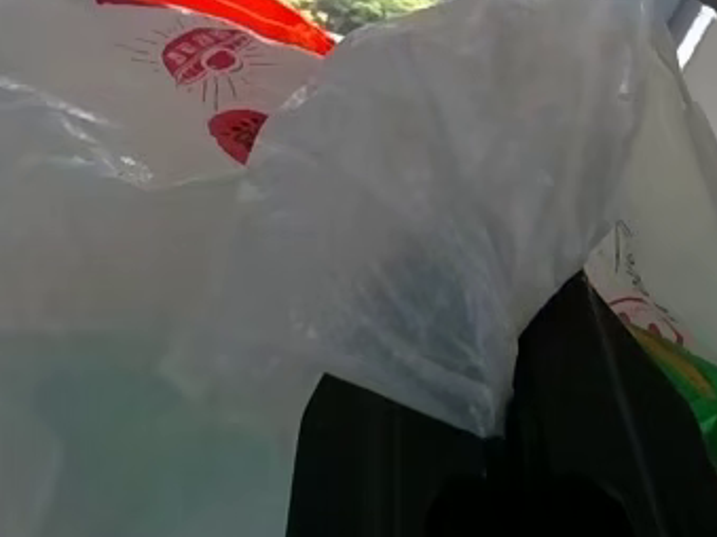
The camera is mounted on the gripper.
Q: Report the depth value at the surface at x=314, y=466. Tell me briefly.
A: 6.6 centimetres, roughly.
Q: Which is nearer to the camera, would you say: the surface at x=178, y=66 or the surface at x=540, y=212? Tell me briefly.
A: The surface at x=540, y=212, it seems.
Q: Range to the surface at x=534, y=404? Tell me briefly.
A: Approximately 6.8 centimetres.
Q: 6 centimetres — is the surface at x=508, y=184 closer than that to the camera? True or false?
A: false
Q: Depth of the surface at x=402, y=402 from the viewer? Tell me briefly.
A: Somewhere near 7.2 centimetres.
Q: camera to the surface at x=421, y=352 distance pls
Tell me briefly.
A: Estimated at 7.3 centimetres.
